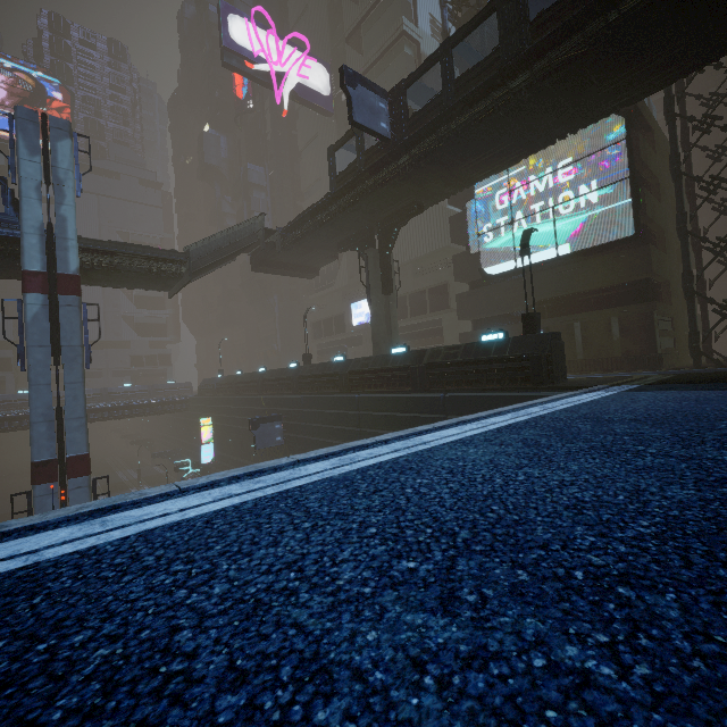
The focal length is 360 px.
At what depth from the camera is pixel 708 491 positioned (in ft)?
7.80

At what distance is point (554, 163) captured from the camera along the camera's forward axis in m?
21.8

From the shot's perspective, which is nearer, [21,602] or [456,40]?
[21,602]

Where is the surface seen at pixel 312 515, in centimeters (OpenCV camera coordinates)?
(-35, 104, 250)

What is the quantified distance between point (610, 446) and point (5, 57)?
110008mm

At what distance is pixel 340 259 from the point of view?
46938 millimetres

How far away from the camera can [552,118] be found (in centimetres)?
1533

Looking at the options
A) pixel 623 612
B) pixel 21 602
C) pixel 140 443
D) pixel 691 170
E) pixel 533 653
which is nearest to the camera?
pixel 533 653

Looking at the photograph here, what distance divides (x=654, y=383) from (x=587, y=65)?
1116cm

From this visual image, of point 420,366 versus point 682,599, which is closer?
point 682,599

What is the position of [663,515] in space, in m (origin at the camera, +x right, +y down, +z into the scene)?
(1.72, 0.87, 2.08)

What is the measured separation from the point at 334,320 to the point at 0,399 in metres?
43.0

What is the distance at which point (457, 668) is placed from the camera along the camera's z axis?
3.72ft

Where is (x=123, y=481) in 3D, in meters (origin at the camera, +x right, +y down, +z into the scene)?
(-35.98, 17.61, 54.44)

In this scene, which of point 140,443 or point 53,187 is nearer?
point 53,187

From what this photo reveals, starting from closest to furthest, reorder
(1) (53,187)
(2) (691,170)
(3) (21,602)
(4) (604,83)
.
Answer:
(3) (21,602) → (4) (604,83) → (1) (53,187) → (2) (691,170)

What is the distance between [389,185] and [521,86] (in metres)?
7.60

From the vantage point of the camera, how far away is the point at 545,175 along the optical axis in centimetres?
2227

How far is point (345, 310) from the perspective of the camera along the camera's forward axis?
45.5 metres

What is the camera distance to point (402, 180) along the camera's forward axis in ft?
63.3

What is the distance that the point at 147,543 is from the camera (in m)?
2.25

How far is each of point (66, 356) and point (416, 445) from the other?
2034 cm

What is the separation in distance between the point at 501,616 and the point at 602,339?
76.3 ft
